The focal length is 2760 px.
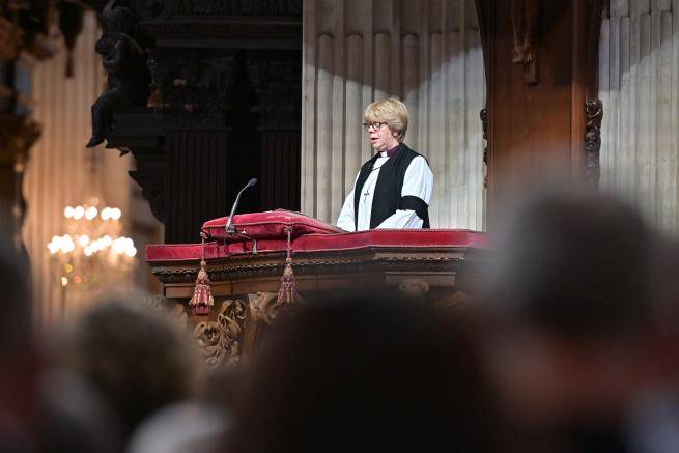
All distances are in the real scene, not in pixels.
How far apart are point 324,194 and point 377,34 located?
1.13 meters

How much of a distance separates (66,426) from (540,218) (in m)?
0.61

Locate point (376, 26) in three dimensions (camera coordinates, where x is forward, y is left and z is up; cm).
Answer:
(1792, -24, 130)

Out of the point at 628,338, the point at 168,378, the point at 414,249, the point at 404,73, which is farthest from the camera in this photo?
the point at 404,73

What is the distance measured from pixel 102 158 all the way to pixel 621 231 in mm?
38093

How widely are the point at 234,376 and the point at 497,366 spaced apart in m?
0.45

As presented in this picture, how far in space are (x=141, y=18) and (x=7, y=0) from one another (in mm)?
9570

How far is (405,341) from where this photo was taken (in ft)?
9.03

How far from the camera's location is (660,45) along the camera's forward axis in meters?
15.3

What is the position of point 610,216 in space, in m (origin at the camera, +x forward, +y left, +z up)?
(2.85, -0.28, 0.01)

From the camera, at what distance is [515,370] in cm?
294

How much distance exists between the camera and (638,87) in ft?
50.5

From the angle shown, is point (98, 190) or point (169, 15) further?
point (98, 190)

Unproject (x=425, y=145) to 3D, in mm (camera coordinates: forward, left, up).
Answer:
(17350, -542, 509)

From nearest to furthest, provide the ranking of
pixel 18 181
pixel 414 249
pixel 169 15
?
1. pixel 414 249
2. pixel 169 15
3. pixel 18 181

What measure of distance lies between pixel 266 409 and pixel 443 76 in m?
14.8

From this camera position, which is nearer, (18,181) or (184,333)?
(184,333)

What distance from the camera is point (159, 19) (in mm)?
22438

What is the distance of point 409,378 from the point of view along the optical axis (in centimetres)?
273

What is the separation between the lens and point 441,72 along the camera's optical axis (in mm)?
17479

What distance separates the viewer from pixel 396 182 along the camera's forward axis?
13127mm

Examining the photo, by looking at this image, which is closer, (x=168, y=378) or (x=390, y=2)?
(x=168, y=378)

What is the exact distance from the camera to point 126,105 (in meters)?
24.8
